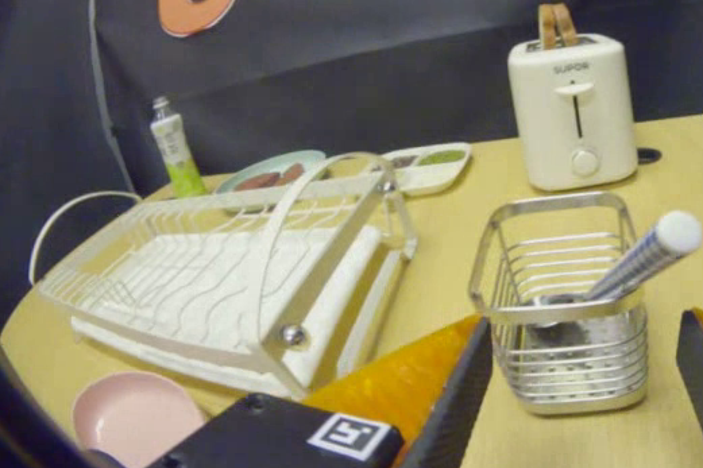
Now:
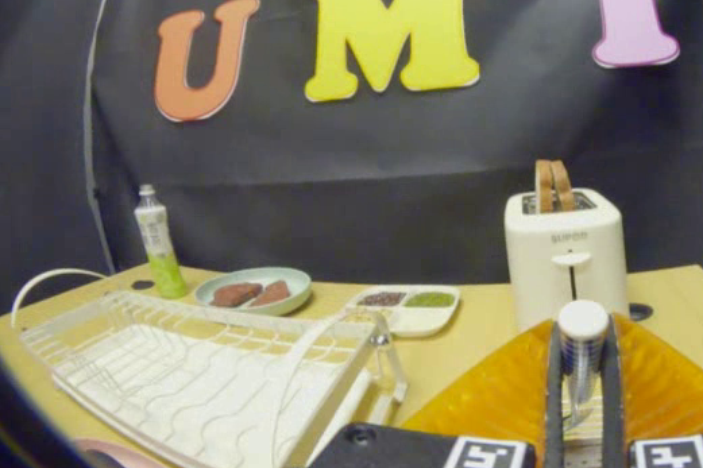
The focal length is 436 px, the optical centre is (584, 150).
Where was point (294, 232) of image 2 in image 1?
[308, 118]
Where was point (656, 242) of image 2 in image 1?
[665, 90]
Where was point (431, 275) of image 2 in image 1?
[442, 137]
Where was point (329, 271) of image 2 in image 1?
[344, 148]
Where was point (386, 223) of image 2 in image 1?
[397, 93]
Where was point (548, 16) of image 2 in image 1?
out of view
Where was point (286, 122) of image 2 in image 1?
[290, 11]
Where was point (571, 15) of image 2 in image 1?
out of view
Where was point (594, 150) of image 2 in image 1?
[599, 3]
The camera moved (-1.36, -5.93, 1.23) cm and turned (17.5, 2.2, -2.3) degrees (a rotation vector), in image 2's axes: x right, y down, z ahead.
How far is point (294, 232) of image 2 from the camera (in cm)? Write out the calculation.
In image 1: (308, 118)
Lens distortion: too large to triangulate
Depth by eye ≈ 68.6 cm
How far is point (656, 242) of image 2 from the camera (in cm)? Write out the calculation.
In image 1: (665, 90)
Lens distortion: too large to triangulate
Depth by eye ≈ 78.5 cm
